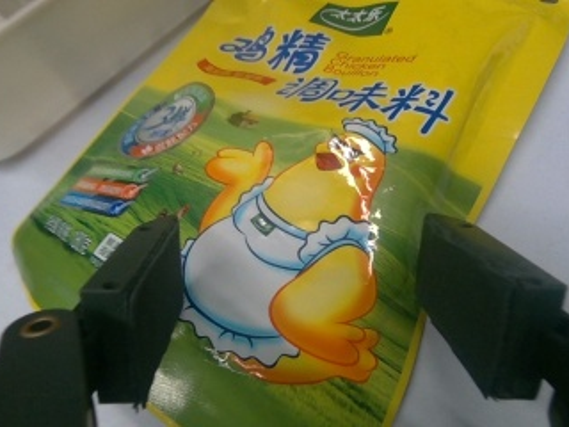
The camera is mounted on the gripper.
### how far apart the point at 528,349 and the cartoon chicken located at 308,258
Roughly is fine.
5 centimetres

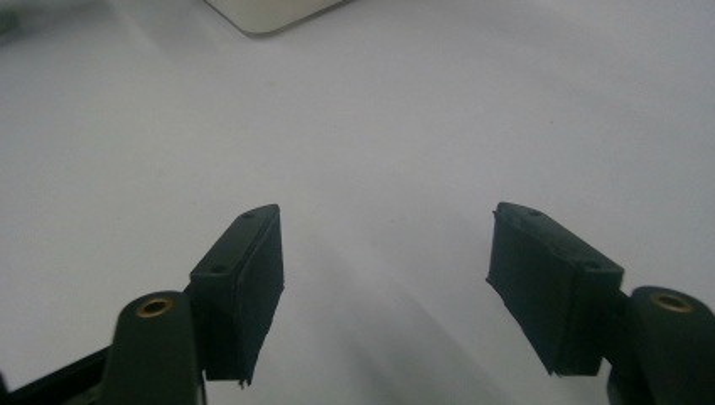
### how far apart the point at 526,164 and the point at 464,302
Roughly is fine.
8 centimetres

